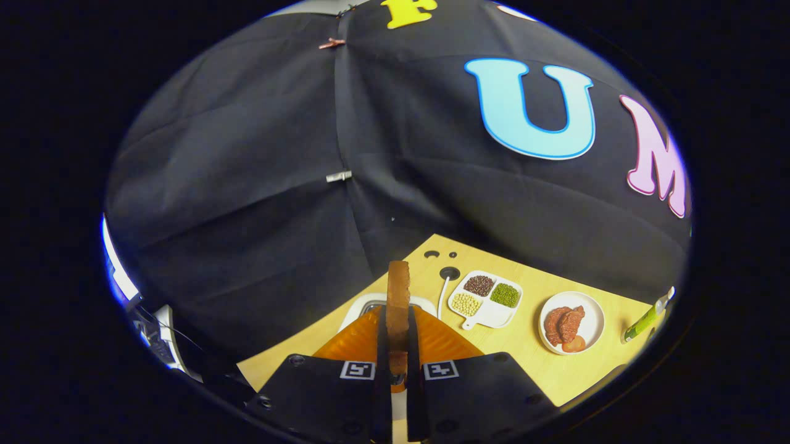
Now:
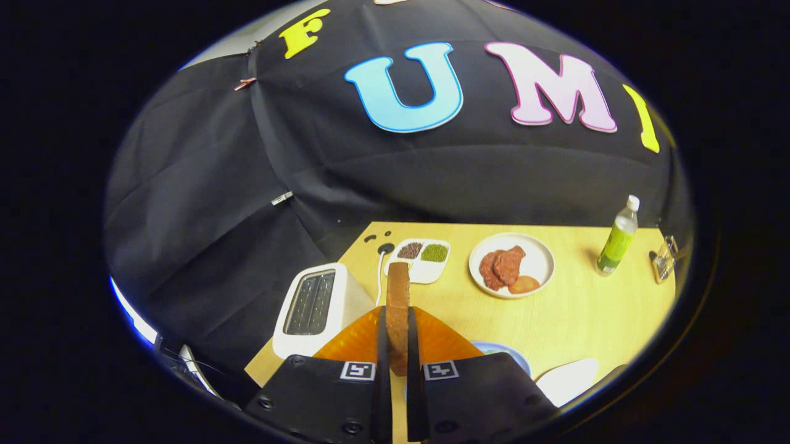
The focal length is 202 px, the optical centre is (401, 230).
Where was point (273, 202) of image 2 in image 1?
[327, 178]
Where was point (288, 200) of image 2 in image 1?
[345, 181]
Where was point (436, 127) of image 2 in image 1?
[555, 160]
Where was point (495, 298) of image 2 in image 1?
[549, 353]
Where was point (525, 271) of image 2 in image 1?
[580, 332]
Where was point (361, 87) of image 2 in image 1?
[484, 84]
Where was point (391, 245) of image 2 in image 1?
[456, 271]
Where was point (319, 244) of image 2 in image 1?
[363, 237]
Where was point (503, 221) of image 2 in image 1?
[569, 273]
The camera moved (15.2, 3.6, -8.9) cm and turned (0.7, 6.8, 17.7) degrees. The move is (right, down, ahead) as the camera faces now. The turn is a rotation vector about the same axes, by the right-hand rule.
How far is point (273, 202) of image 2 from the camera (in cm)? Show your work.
Match in image 1: (327, 178)
Lens distortion: too large to triangulate
Depth by eye ≈ 75.1 cm
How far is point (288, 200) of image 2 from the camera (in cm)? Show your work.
Match in image 1: (345, 181)
Lens distortion: too large to triangulate
Depth by eye ≈ 82.6 cm
